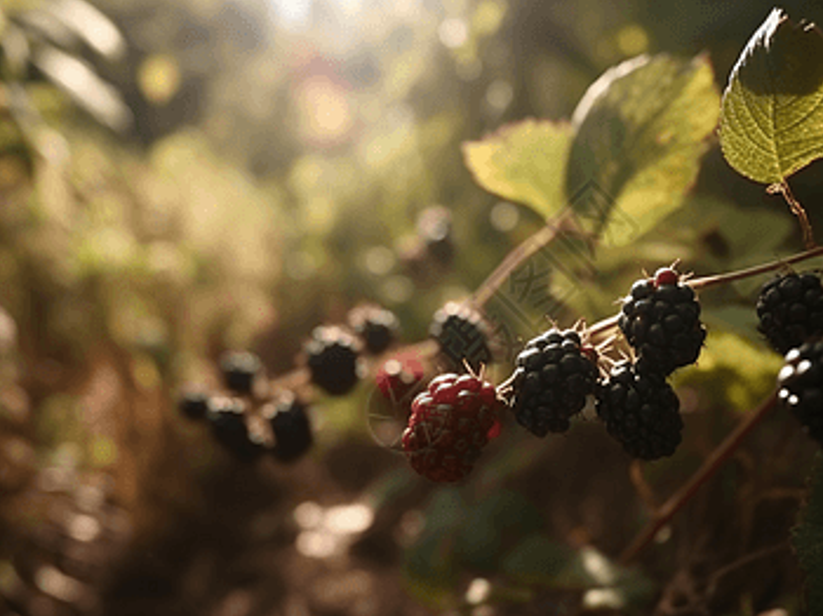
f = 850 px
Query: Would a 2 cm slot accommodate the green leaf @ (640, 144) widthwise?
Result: no
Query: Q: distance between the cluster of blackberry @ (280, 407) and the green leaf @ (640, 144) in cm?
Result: 12.3 cm
